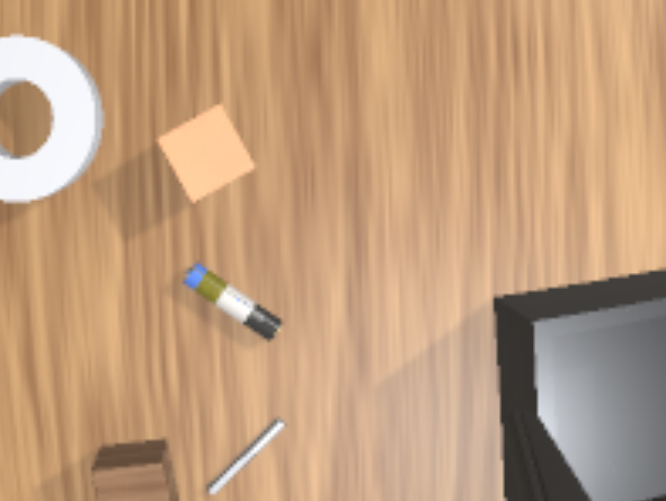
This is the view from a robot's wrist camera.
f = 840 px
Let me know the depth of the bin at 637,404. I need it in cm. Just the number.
38.1
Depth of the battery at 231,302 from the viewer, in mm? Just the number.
345
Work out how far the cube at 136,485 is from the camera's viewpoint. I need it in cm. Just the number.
33.1
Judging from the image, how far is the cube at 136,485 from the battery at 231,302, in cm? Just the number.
8.6
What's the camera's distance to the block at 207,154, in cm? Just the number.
31.8
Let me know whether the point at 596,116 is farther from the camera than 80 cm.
no
